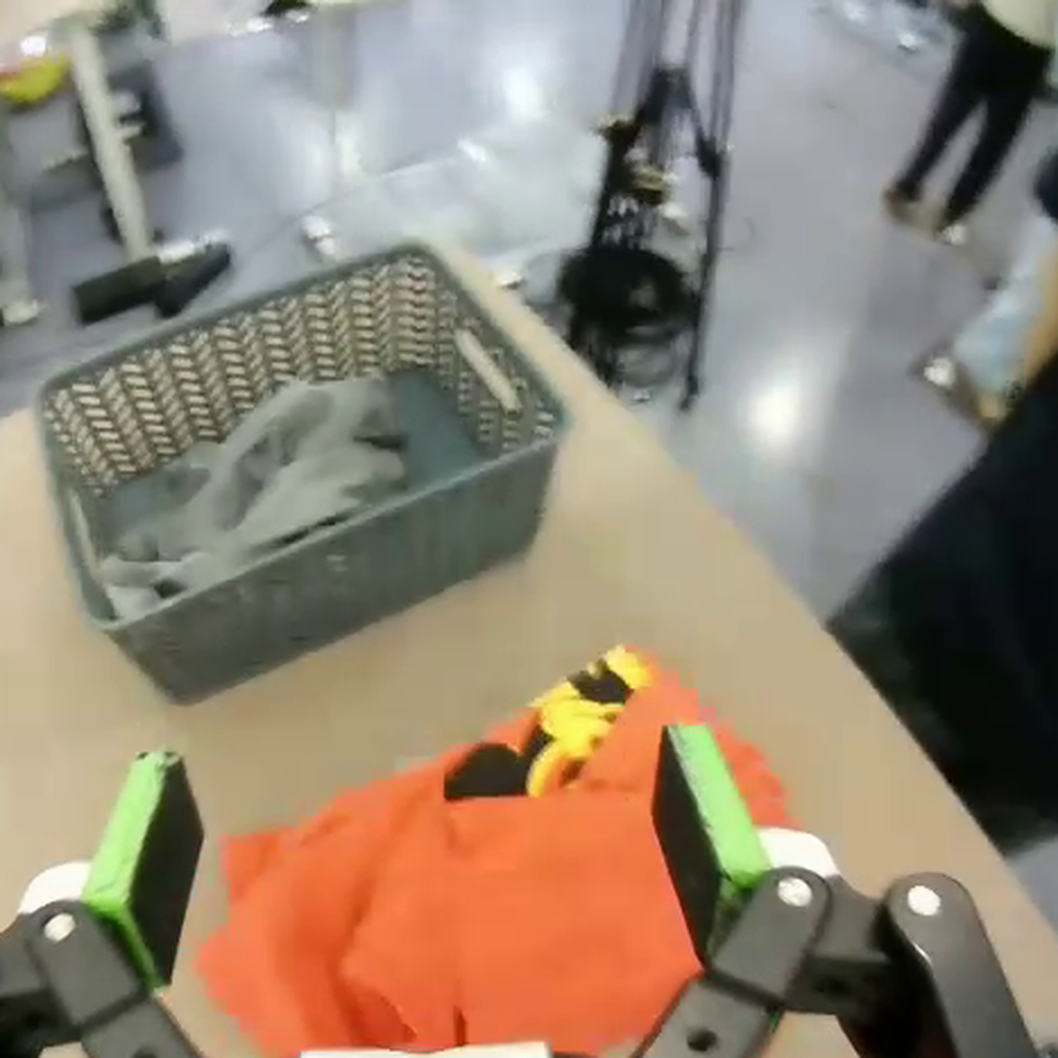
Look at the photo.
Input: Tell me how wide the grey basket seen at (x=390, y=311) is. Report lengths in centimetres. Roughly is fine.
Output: The grey basket seen at (x=390, y=311) has a width of 31 centimetres.
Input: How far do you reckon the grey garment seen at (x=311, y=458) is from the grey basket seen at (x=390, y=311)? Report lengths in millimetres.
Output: The actual distance between the grey garment seen at (x=311, y=458) and the grey basket seen at (x=390, y=311) is close to 163 millimetres.
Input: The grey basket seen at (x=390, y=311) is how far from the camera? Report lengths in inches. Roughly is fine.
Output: The camera is separated from the grey basket seen at (x=390, y=311) by 24 inches.
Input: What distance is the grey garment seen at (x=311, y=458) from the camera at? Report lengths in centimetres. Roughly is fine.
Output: The depth of the grey garment seen at (x=311, y=458) is 52 centimetres.
